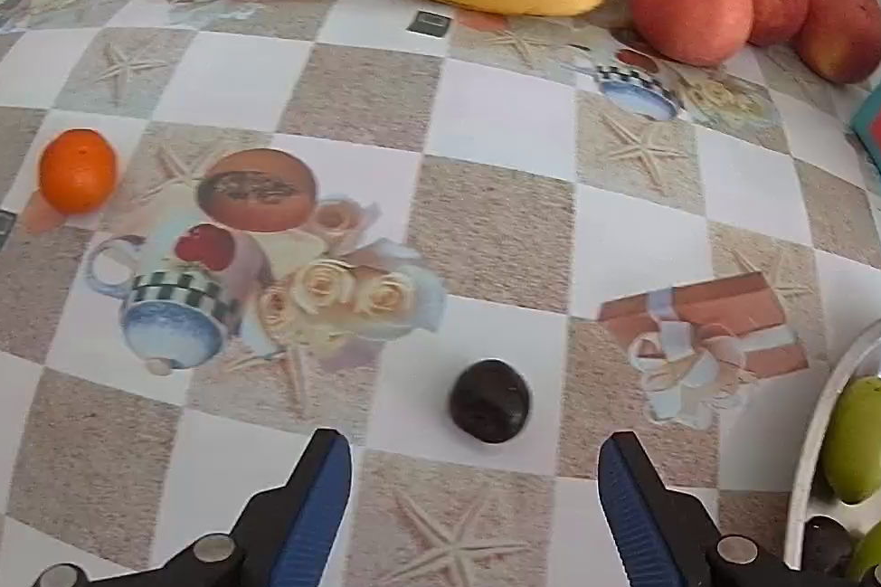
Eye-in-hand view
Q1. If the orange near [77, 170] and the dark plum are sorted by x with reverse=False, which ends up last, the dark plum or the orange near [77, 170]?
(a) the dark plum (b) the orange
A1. a

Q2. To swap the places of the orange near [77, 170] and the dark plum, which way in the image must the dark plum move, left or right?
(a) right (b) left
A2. b

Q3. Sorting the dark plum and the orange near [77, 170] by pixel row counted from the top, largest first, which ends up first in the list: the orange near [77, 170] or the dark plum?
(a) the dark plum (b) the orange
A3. a

